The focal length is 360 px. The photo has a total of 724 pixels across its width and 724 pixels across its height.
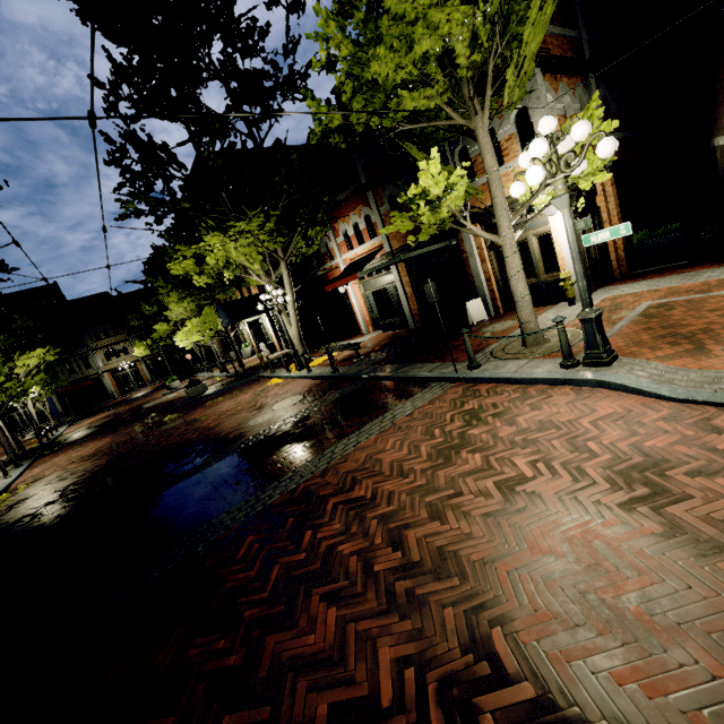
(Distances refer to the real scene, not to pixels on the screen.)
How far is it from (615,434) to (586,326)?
210cm

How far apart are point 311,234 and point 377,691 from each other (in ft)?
47.5

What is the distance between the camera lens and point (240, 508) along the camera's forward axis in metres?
5.44

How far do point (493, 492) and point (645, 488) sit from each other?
4.29 ft

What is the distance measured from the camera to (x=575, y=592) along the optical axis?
2545mm

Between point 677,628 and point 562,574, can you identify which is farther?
point 562,574

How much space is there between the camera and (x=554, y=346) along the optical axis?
7.15 meters

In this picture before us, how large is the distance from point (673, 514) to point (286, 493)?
14.5ft

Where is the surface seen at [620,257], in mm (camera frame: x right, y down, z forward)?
(8162, -3304, 11430)

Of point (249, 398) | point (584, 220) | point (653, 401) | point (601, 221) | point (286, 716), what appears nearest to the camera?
point (286, 716)

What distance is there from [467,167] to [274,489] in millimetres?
10949

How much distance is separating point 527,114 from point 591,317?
720cm

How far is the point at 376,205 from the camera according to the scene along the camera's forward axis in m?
14.8

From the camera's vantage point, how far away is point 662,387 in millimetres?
4523

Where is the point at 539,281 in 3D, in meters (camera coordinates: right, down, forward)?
(5.35, -2.45, 10.95)

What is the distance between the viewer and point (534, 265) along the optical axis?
10.9m

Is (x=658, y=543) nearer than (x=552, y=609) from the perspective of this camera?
No

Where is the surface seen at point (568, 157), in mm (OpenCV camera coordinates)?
(2847, -2816, 4992)

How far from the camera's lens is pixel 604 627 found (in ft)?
7.45

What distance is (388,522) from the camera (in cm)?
395

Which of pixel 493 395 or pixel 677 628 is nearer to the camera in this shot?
pixel 677 628

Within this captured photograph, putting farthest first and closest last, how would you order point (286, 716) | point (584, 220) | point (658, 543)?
point (584, 220) → point (658, 543) → point (286, 716)

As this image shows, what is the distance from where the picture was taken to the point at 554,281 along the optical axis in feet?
34.8
